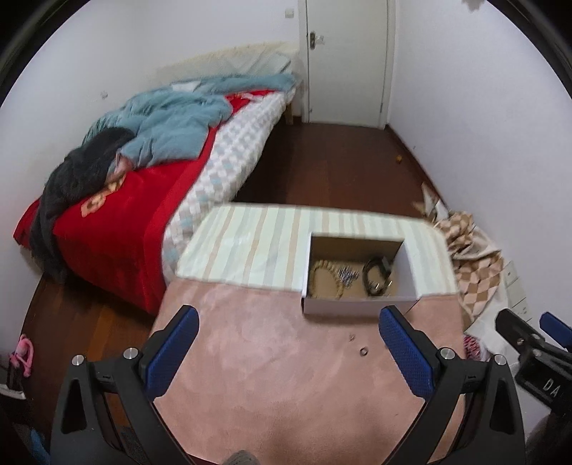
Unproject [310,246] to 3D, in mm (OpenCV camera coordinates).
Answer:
(36, 6, 356)

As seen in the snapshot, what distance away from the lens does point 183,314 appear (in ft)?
0.312

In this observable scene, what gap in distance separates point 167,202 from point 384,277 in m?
0.514

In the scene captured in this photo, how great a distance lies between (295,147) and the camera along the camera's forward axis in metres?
1.735

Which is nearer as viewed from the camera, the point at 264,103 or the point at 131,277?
the point at 131,277

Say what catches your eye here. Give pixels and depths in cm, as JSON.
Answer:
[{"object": "door", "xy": [346, 60], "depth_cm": 155.6}]

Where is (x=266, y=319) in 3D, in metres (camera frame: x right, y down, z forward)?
(-0.035, 0.128, 0.351)

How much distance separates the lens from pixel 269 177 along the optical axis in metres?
1.432

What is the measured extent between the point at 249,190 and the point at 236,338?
113.1cm

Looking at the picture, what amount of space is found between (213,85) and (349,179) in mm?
1522

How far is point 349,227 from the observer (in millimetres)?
480

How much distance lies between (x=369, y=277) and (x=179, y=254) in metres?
0.402

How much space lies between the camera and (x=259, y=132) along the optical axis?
34.99 inches

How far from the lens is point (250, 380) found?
281 millimetres

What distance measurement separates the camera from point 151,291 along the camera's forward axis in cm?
48.5

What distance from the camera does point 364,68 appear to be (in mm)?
1583

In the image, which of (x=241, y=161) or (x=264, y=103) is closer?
(x=241, y=161)

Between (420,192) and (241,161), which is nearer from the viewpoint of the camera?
(241,161)
